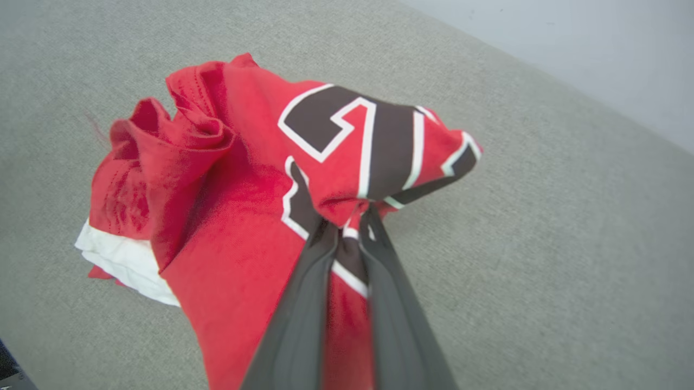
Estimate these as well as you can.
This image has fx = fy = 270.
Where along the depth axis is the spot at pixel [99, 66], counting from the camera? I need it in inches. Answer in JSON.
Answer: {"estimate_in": 9.7}
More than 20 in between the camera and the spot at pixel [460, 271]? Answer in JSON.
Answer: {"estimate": false}
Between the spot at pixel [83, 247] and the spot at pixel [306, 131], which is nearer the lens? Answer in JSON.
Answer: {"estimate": "spot at pixel [306, 131]"}
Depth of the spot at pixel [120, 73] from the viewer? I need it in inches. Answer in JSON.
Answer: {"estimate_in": 9.5}
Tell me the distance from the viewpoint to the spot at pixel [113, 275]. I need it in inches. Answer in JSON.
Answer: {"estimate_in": 7.1}
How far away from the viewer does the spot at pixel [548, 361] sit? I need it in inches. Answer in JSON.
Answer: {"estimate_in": 6.5}
